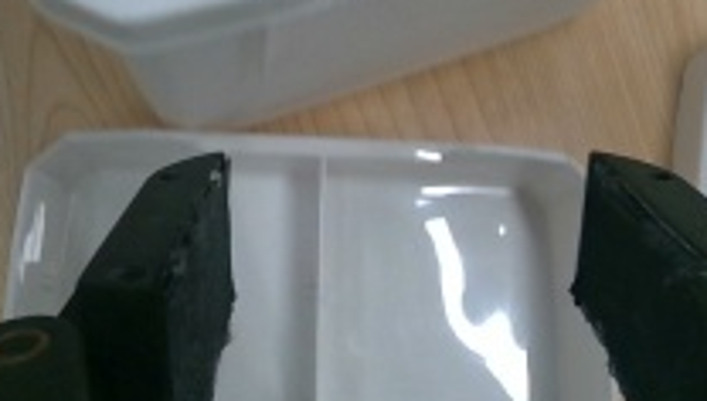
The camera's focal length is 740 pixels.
The direct distance between the lid at pixel (372, 334) and point (311, 290) works out to 2.4 cm.
Along the camera's viewing axis, the lid at pixel (372, 334) is 23.9 cm out.
Looking at point (657, 253) and point (484, 270), the one further back is point (484, 270).
The distance from point (375, 205) to point (657, 253) is 16.7 cm.
Point (192, 93) and point (311, 290) differ in depth, and the closer of them is point (192, 93).
